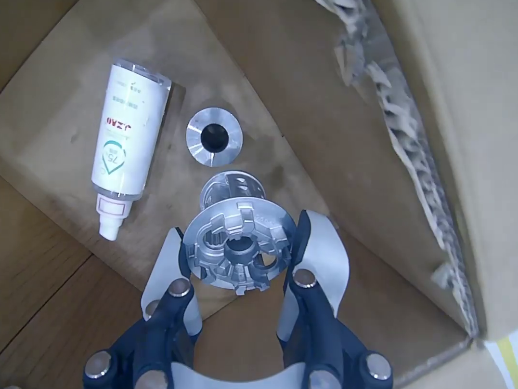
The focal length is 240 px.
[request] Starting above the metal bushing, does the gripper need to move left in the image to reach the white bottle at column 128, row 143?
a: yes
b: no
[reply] a
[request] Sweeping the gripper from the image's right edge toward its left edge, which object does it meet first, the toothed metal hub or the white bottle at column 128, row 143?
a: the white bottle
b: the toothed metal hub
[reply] b
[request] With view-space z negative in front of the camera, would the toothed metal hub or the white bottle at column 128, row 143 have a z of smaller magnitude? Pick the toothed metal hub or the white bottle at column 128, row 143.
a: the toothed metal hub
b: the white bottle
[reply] a
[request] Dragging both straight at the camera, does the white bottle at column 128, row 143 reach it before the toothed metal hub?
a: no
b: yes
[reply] a
